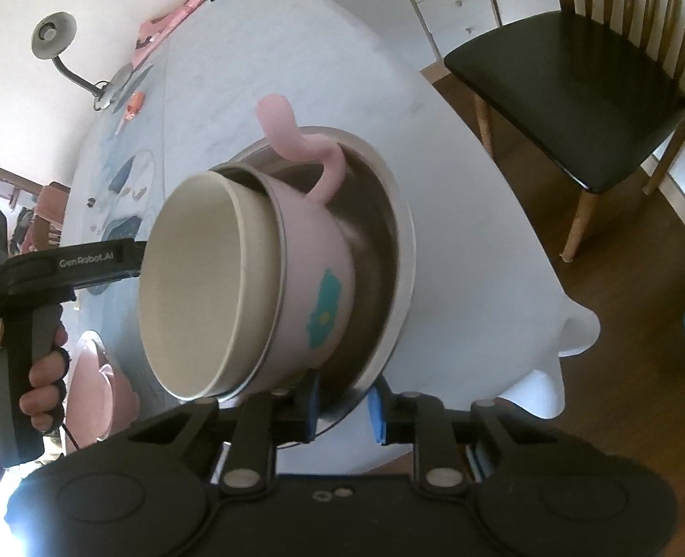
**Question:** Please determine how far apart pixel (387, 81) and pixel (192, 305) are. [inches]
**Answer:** My estimate is 9.0 in.

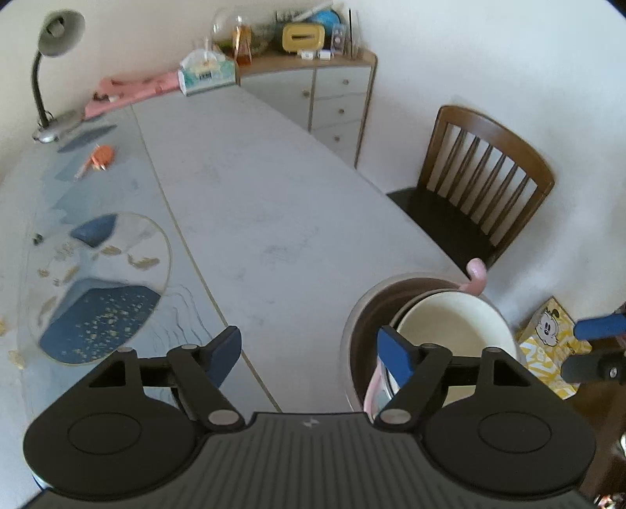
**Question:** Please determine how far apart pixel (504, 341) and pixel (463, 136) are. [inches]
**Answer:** My estimate is 34.6 in.

